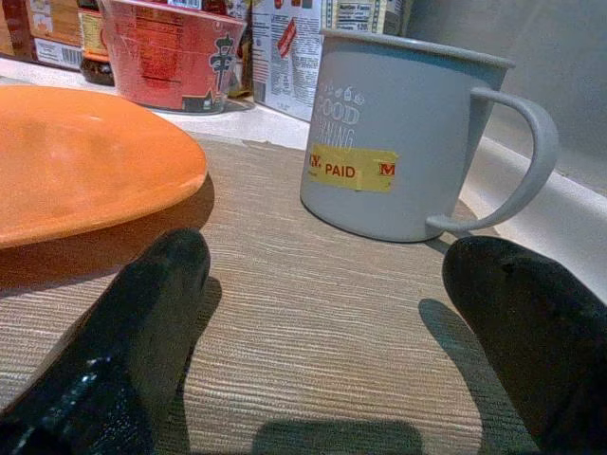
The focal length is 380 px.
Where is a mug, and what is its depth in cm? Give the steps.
Position in the image: (403, 104)
Opposite edges: (310, 127), (555, 161)
Span in pixels = √((555 − 310)² + (161 − 127)²) = 247 px
Actual span ≈ 9.1 cm
Distance from the camera = focal length × actual span / span in pixels = 380 × 9.1 / 247 = 14.0 cm
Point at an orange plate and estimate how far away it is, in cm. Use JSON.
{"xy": [120, 151], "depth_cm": 19.3}
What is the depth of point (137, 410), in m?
0.061
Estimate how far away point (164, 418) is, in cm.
7.4
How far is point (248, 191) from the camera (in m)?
0.184
